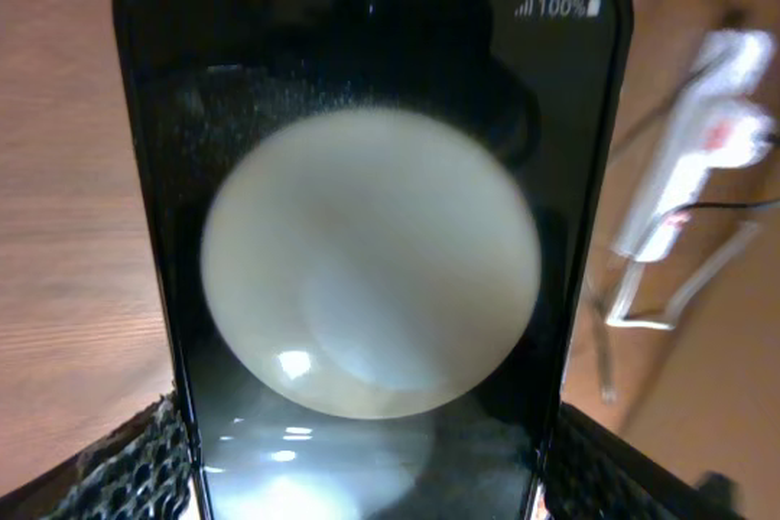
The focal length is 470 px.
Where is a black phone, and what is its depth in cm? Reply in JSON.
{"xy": [501, 67], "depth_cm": 6.7}
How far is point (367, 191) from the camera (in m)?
0.073
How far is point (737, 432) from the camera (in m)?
0.707
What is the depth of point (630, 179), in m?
0.411
